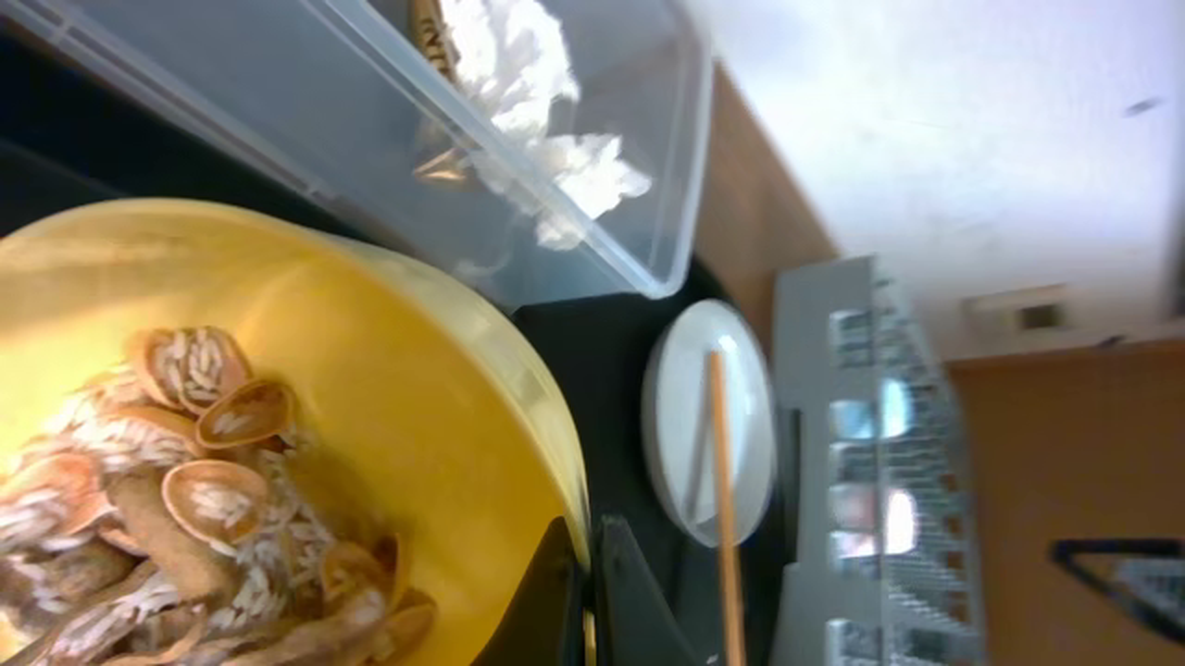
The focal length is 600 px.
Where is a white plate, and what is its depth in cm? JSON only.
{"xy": [710, 326], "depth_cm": 49.5}
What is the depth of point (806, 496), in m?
0.543
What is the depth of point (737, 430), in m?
0.504
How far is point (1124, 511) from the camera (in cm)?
83.9
